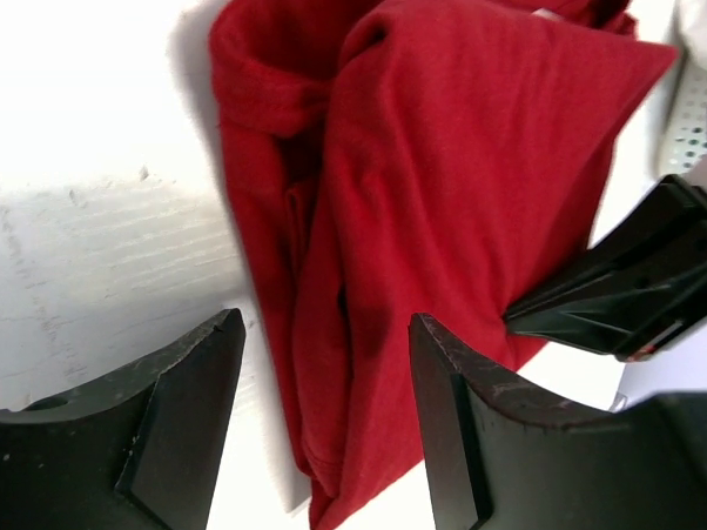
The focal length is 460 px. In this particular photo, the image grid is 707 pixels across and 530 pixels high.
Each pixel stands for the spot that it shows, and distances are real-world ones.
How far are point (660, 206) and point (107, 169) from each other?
276 millimetres

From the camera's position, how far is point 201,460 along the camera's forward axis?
0.106 meters

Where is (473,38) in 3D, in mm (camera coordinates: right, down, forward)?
(38, -72, 148)

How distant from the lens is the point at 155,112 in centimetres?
11.6

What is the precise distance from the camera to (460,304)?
21.2 centimetres

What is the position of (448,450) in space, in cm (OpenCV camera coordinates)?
(1.9, 3.8, 9.4)

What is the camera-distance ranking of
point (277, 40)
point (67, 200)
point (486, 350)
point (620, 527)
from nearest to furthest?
point (620, 527)
point (67, 200)
point (277, 40)
point (486, 350)

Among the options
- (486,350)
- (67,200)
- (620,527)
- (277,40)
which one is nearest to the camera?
(620,527)

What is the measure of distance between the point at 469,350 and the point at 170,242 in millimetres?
86

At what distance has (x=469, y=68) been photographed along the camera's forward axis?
0.497 feet

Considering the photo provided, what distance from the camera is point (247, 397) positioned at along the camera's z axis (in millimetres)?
169

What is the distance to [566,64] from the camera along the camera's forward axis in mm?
204

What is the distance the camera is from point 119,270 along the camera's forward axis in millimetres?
121

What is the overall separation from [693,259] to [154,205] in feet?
0.854

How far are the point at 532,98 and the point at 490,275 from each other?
8.5 centimetres

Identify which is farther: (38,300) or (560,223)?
(560,223)

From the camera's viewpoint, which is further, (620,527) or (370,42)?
(370,42)

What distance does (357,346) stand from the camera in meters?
0.157

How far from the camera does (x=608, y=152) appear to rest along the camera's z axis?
0.891ft

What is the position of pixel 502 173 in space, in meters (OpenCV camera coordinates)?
(0.064, -0.040, 0.202)

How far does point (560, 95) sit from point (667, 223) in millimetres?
105

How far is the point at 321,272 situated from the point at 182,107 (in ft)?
0.204

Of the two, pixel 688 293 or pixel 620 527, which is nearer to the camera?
pixel 620 527
